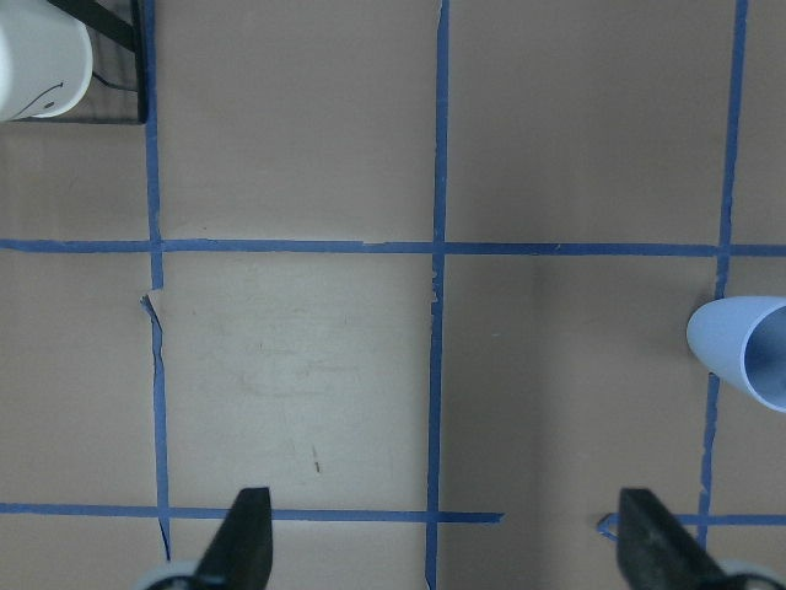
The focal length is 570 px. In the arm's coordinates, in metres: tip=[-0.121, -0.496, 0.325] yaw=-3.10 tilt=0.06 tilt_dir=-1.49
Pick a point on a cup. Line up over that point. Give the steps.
Cup: at (735, 332)
Where the gripper would land: (415, 342)
Error right in the image: about 0.222 m
Error up in the image: about 0.014 m
Image right, in the arm's axes = (cos(yaw), sin(yaw)) = (cos(-3.10), sin(-3.10)) = (-0.999, -0.042)
Image up, in the arm's axes = (-sin(yaw), cos(yaw)) = (0.042, -0.999)
Move = error right * image right + error up * image up = 0.222 * (-0.999, -0.042) + 0.014 * (0.042, -0.999) = (-0.221, -0.023) m
Goal = tip + move = (-0.121, -0.496) + (-0.221, -0.023) = (-0.342, -0.519) m
Distance to move = sqrt((-0.221)^2 + (-0.023)^2) = 0.222 m
Already lined up (within 0.02 m)? 0.222 >= 0.02, so no
